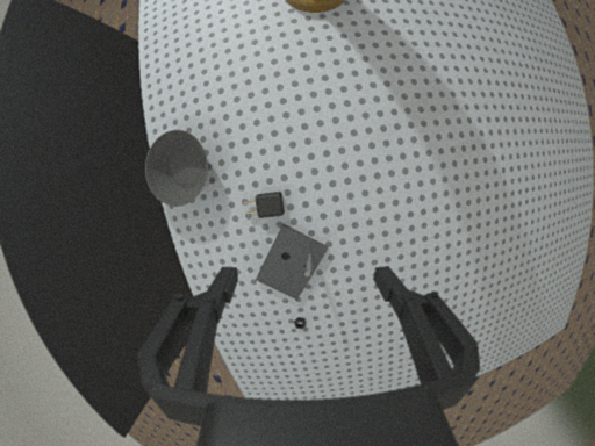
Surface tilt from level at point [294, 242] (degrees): 0
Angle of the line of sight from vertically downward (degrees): 15
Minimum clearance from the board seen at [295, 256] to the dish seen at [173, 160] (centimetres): 10.4
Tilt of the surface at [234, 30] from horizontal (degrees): 0
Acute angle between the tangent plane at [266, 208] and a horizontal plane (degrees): 1
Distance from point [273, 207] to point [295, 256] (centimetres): 6.8
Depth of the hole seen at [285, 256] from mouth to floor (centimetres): 0.9
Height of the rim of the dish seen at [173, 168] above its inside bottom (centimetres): 3.3
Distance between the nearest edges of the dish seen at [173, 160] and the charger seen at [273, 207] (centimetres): 5.3
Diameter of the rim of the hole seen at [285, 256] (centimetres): 1.2
